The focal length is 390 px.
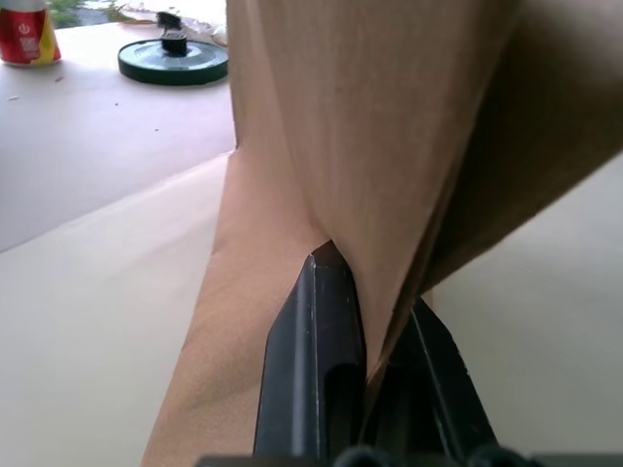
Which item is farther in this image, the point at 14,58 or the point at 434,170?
the point at 14,58

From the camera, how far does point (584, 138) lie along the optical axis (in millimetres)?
53

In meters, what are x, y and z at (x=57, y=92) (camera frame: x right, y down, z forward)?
(-0.240, -0.133, 0.367)

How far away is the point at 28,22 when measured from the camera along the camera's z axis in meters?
0.386

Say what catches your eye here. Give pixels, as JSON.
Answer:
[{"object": "brown paper", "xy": [374, 122]}]

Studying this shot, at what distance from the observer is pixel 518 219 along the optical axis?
6.7cm

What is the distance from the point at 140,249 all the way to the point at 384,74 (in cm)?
18.7

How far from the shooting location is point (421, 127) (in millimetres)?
63

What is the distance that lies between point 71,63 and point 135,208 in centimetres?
29.2

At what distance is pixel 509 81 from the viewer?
0.054m

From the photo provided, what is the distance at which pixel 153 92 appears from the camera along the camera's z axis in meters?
0.388

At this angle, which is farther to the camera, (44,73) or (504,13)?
(44,73)

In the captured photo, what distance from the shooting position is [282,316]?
70 millimetres

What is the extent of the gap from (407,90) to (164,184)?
0.235 meters

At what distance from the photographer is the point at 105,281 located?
196 mm

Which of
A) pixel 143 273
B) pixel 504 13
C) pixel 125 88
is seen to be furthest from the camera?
pixel 125 88

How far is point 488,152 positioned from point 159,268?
0.596ft

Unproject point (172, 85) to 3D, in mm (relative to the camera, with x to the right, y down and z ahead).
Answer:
(-144, -153, 405)
